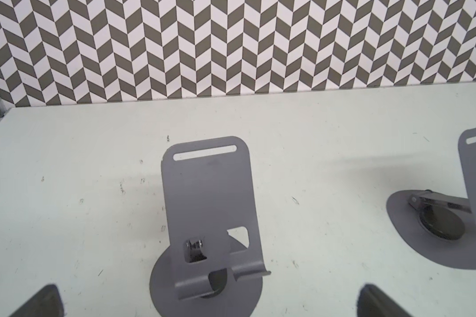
In the photo, the grey stand at [453, 229] is found to the right of the gripper.
In camera coordinates, the grey stand at [453, 229] has a depth of 25.9 centimetres.
